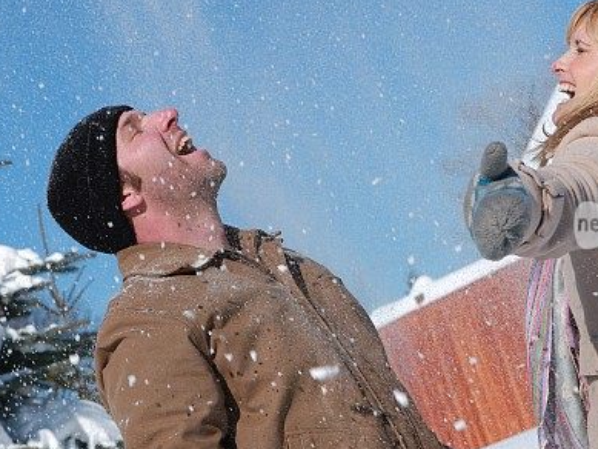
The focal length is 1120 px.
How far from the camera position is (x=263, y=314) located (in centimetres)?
232

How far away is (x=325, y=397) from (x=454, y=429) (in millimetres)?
16427

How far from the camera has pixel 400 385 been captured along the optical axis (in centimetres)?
245

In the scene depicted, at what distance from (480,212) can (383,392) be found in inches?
33.3

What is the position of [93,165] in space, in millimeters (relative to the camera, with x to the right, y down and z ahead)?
(-476, -137, 2586)

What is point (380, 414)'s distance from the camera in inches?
90.5

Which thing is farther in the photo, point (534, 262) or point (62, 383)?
point (62, 383)

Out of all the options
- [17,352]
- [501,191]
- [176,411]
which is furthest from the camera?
[17,352]

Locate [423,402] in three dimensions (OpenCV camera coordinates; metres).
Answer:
(2.06, 2.94, 18.50)

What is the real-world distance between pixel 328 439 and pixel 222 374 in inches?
9.7

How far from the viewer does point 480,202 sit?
5.26ft

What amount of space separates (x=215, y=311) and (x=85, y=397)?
540 cm

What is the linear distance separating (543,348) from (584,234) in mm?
552

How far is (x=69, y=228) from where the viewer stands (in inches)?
104

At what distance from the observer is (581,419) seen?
2.23m

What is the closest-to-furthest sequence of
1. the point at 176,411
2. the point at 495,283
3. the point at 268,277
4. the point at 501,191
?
the point at 501,191 < the point at 176,411 < the point at 268,277 < the point at 495,283

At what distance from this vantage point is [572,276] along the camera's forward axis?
7.07 feet

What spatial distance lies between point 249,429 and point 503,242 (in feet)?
2.63

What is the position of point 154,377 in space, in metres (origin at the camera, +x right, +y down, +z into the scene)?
(-0.28, 0.29, 2.13)

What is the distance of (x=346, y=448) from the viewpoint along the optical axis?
7.19 feet

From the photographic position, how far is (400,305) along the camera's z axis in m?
20.6

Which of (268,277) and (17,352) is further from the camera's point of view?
(17,352)

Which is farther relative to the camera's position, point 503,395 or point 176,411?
point 503,395
